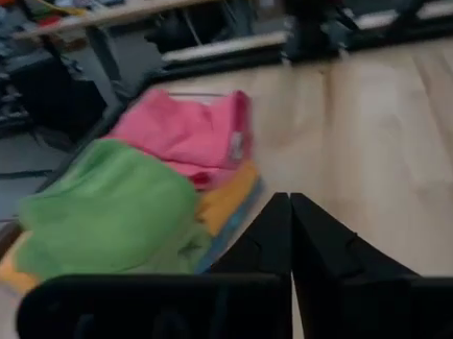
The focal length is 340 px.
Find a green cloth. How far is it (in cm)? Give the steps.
Position in the image: (111, 223)
Endpoints: (20, 211), (196, 203)
Apparent size = √((196 − 20)² + (211 − 203)²) = 176 px
True size ≈ 13.6 cm
Distance = focal length × true size / apparent size = 340 × 13.6 / 176 = 26.3 cm
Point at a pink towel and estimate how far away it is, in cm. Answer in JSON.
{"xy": [194, 134], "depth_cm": 33.1}
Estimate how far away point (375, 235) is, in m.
0.303
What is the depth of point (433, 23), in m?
0.587
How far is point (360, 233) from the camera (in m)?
0.309
